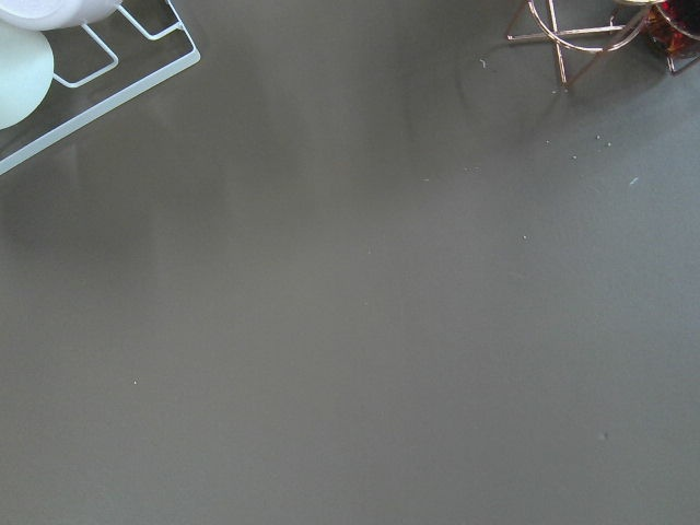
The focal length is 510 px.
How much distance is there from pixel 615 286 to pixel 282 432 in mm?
277

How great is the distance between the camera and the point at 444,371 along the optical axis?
38.7 centimetres

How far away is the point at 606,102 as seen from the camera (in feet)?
1.330

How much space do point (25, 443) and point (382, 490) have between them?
0.272 meters

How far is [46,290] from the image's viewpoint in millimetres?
393

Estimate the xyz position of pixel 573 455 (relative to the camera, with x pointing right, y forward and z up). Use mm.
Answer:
(166, 378, -141)

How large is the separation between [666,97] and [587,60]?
6.9cm

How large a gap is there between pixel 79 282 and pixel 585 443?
403mm

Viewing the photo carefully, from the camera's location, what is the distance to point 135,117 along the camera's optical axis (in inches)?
15.92

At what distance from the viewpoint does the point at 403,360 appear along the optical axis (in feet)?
1.273

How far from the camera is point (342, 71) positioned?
40.8 cm

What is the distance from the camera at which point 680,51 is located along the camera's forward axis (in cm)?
40.7

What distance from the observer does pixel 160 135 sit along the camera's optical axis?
0.403 meters

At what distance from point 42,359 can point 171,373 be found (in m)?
0.100

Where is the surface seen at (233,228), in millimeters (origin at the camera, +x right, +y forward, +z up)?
(-91, 397, 29)

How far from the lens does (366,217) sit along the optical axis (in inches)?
15.65

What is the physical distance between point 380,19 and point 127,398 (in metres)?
0.358

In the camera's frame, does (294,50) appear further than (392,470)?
Yes

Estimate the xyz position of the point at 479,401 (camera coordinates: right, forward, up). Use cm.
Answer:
(9.7, 38.4, -10.3)

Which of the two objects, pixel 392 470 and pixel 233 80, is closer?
pixel 392 470
